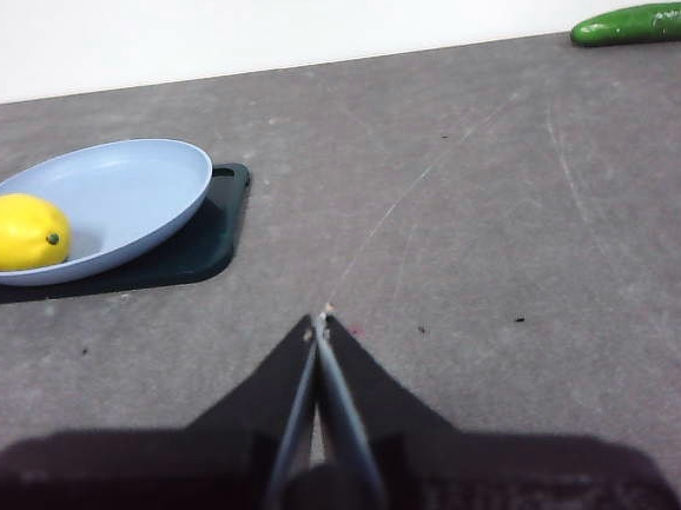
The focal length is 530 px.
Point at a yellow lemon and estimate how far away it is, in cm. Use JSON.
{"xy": [15, 232], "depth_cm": 34.2}
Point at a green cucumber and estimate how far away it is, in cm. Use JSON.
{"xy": [629, 24], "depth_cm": 61.1}
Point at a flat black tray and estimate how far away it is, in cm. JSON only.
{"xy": [215, 244], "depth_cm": 38.7}
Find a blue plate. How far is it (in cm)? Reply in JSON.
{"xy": [139, 186], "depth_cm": 46.2}
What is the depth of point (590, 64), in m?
0.602
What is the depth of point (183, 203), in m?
0.422
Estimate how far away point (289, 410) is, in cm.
8.5
